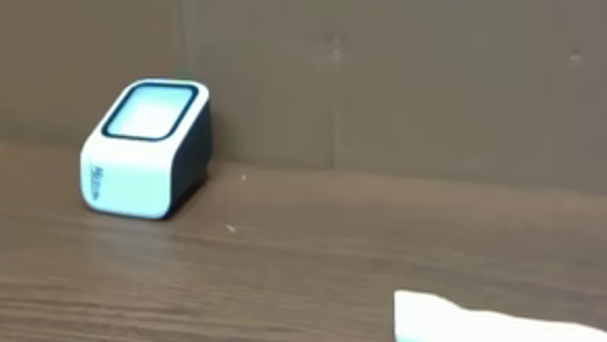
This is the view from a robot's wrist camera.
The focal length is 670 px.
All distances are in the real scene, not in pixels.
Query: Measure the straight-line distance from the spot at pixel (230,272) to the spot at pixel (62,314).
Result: 0.120 m.
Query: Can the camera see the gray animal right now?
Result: No.
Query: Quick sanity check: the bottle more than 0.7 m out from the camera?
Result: I can't find the bottle in this picture.
